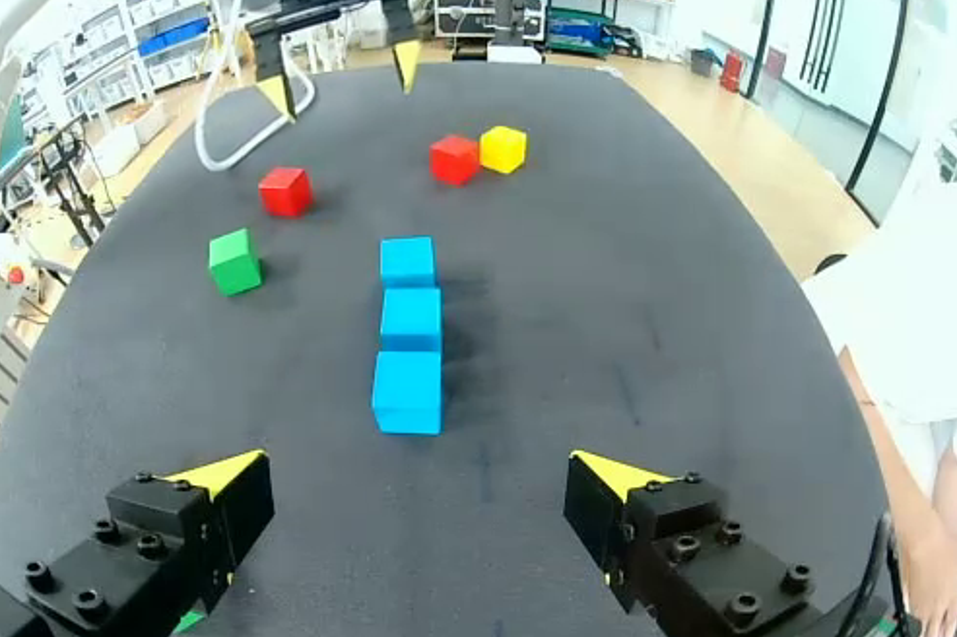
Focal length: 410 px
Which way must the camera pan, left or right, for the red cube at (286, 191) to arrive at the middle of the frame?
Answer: left
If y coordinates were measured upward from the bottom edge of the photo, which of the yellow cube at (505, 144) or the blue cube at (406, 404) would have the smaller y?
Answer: the blue cube
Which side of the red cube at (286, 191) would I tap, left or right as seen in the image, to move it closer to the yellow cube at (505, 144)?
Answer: left
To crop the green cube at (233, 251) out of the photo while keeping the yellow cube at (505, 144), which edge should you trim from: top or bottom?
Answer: bottom
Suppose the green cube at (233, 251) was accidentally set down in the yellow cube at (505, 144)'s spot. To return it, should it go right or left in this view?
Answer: left
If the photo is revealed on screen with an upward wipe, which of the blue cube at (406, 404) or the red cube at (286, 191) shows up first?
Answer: the blue cube
